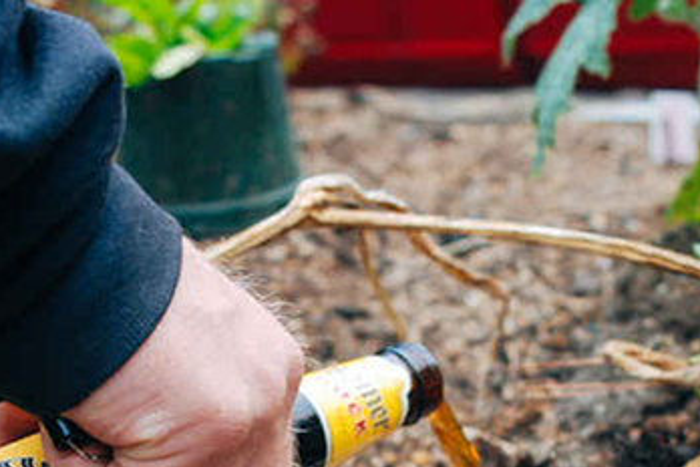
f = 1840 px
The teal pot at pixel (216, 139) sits 1091mm from the camera.
